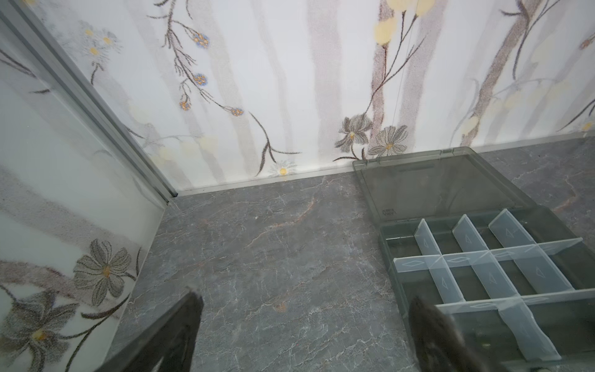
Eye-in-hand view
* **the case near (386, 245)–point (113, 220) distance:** 51.9 centimeters
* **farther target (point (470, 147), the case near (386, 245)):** point (470, 147)
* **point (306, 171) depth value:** 56.6 centimeters
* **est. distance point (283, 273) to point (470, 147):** 59.9 centimeters
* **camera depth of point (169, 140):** 46.3 centimeters
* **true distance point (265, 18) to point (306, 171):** 32.5 centimeters
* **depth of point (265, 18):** 34.6 centimeters
